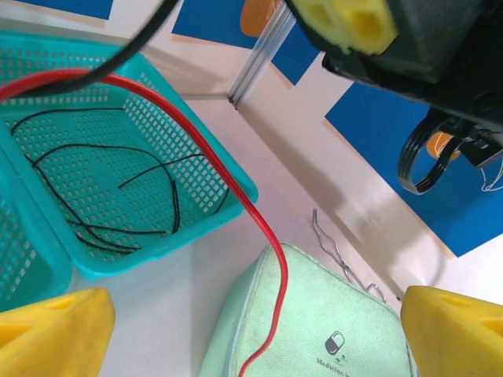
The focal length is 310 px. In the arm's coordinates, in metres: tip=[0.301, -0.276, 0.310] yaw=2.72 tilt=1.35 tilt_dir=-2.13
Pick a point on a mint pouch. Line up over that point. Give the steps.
Mint pouch: at (330, 322)
Going straight down, the gripper lands: below the image
Offset right in the image ≈ 0.233 m
Offset up in the image ≈ 0.136 m
Image right, in the arm's axes = (cos(yaw), sin(yaw)) = (cos(2.72), sin(2.72)) = (-0.912, 0.409)
Image up, in the arm's axes = (-sin(yaw), cos(yaw)) = (-0.409, -0.912)
Move = offset right × image right + offset up × image up = 0.233 × (-0.912, 0.409) + 0.136 × (-0.409, -0.912) = (-0.268, -0.029) m
Goal = tip + move = (0.301, -0.276) + (-0.268, -0.029) = (0.033, -0.305) m
Length of the move = √((-0.268)² + (-0.029)²) = 0.270 m
Lined up before the move (within 0.02 m)? 0.270 ≥ 0.02, so no
